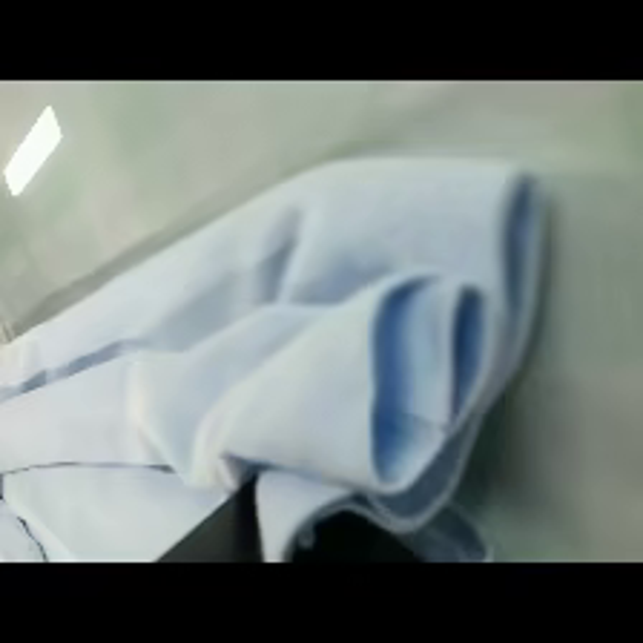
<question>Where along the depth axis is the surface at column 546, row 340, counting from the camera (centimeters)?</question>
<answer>13.1 cm</answer>
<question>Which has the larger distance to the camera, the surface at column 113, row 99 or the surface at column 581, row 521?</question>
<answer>The surface at column 113, row 99</answer>
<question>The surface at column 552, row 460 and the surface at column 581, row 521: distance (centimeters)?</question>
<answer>1.3 cm</answer>
